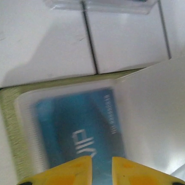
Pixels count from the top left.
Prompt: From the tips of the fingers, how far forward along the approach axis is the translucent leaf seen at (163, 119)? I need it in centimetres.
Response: About 5.6cm

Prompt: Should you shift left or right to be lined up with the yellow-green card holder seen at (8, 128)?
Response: Left

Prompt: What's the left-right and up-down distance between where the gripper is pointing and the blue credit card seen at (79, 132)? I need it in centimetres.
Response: Left 1.4cm and up 1.0cm

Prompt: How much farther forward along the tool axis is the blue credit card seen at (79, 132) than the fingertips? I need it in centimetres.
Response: About 1.6cm

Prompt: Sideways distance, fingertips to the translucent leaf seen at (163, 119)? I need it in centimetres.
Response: Right 5.5cm

